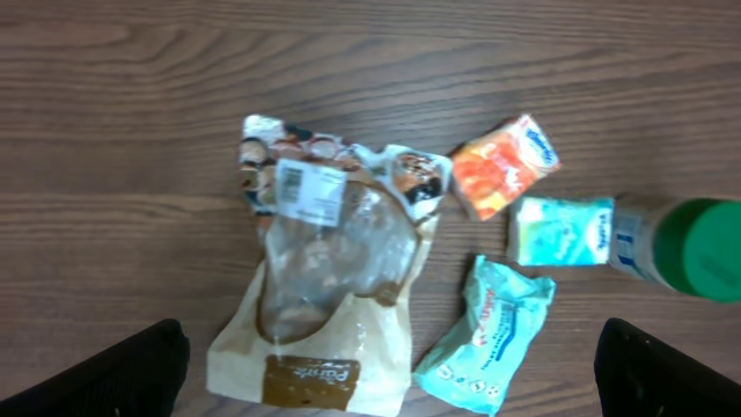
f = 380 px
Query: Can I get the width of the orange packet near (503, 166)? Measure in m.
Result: 0.051 meters
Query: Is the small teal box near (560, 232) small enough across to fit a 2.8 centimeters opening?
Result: no
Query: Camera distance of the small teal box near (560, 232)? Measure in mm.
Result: 280 millimeters
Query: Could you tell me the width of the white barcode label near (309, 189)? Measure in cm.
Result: 4.6 centimeters
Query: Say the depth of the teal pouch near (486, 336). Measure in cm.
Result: 27.5 centimeters
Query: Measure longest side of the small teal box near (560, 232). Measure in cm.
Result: 7.6 centimeters
